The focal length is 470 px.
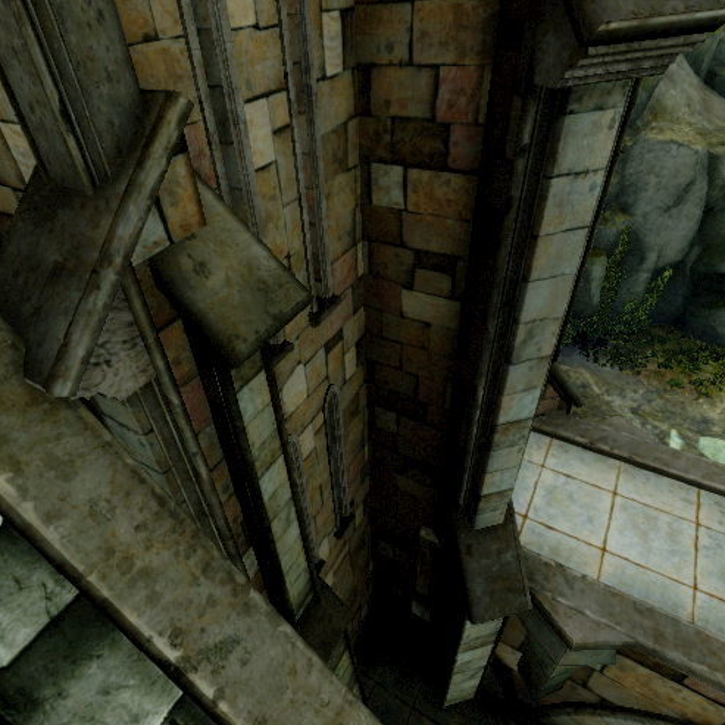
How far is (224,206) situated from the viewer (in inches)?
120

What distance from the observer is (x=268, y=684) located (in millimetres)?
2665

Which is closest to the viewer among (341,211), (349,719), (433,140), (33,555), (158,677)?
(33,555)

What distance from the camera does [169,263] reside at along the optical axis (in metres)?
2.65

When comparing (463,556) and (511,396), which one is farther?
(463,556)

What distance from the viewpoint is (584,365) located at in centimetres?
2156

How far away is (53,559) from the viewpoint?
2.17 meters

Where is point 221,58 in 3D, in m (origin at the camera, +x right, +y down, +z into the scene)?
(-0.94, -2.02, 3.04)

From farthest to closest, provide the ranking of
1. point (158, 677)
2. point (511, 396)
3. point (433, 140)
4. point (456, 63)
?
point (511, 396) → point (433, 140) → point (456, 63) → point (158, 677)

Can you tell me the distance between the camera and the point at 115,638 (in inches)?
92.2

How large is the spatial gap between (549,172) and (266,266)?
93.1 inches

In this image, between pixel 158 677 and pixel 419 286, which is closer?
pixel 158 677

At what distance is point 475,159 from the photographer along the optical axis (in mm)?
4430

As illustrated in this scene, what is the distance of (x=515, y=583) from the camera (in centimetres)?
717

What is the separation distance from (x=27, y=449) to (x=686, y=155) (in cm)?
2301

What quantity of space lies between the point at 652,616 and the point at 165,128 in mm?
8826

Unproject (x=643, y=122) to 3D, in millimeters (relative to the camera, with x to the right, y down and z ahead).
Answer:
(13309, -11474, 23535)

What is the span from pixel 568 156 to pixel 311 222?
229cm

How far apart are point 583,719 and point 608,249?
1723cm

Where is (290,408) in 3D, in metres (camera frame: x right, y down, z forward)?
(-0.82, 0.51, 5.22)

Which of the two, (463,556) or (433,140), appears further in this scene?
(463,556)

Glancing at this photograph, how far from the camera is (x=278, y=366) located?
4.75 m

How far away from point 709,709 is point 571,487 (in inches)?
140
